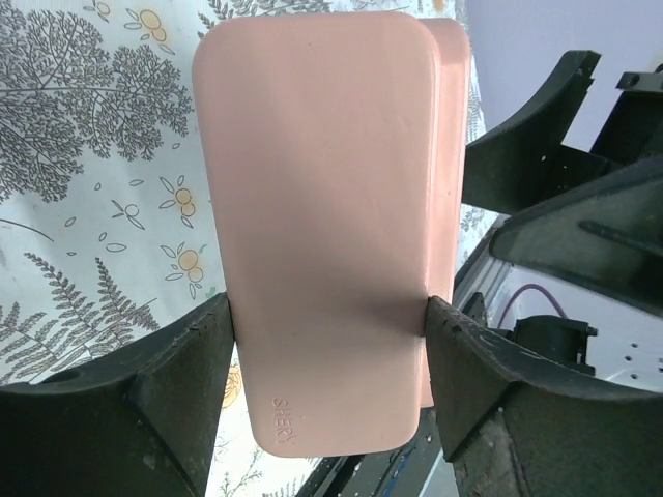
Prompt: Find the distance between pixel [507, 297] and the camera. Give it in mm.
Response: Depth: 732 mm.

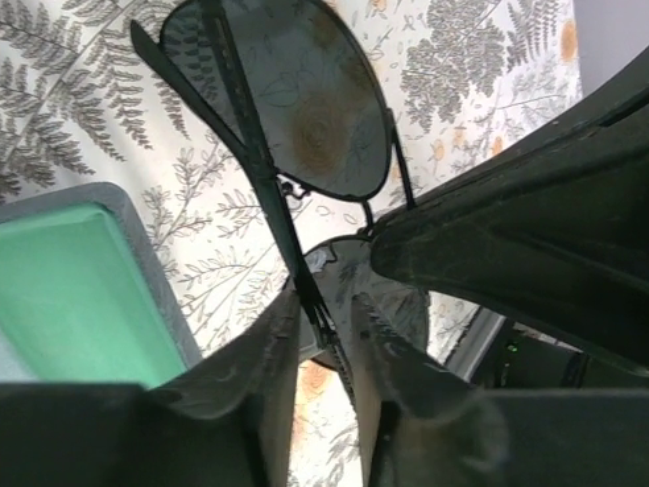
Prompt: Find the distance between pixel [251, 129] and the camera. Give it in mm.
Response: Depth: 116 mm.

